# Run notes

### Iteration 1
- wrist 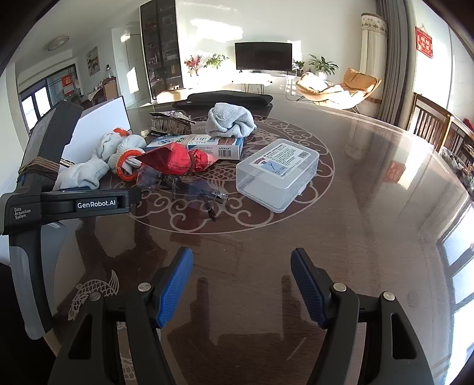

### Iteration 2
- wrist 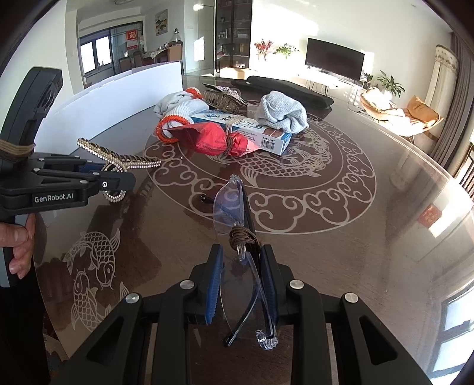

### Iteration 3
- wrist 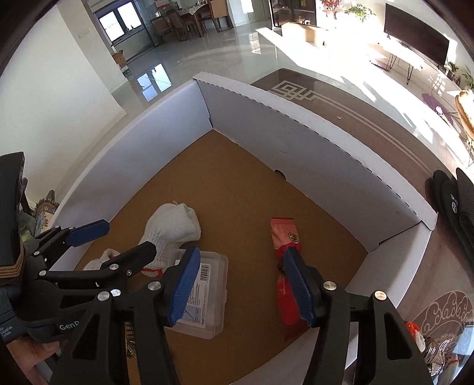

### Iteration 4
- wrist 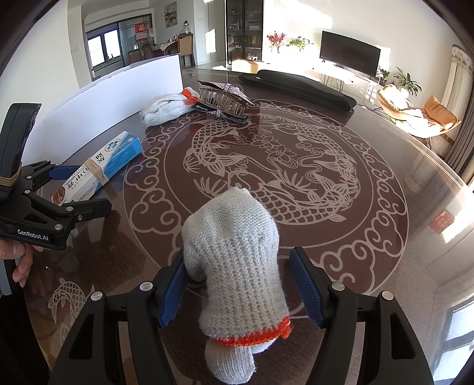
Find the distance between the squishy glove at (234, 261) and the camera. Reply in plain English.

Looking through the camera, the squishy glove at (234, 261) is about 8.5cm away.

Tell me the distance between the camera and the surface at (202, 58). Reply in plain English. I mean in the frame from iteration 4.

The estimated depth of the surface at (202, 58) from the camera is 334.9cm.

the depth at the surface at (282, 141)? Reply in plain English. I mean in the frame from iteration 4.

The camera's distance to the surface at (282, 141) comes out to 21.8cm.

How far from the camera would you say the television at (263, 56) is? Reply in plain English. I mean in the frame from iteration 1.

The television at (263, 56) lies at roughly 210.2cm from the camera.

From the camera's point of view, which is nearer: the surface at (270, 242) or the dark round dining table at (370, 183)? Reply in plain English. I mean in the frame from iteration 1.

In the depth comparison of the surface at (270, 242) and the dark round dining table at (370, 183), the closer one is the surface at (270, 242).

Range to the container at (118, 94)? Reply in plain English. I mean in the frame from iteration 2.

Seen from the camera, the container at (118, 94) lies at a depth of 27.5cm.

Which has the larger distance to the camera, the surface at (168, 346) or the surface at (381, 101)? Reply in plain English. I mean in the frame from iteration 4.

Of the surface at (168, 346) and the surface at (381, 101), the one sitting further away is the surface at (381, 101).

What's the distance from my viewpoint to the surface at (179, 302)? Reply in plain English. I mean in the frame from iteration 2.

Judging by eye, the surface at (179, 302) is 6.4cm from the camera.

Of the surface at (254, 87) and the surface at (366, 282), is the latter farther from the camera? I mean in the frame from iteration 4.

nope

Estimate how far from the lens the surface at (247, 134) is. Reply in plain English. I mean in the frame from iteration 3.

Relative to the camera, the surface at (247, 134) sits at a depth of 21.4cm.

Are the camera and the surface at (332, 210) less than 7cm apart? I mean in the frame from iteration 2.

nope

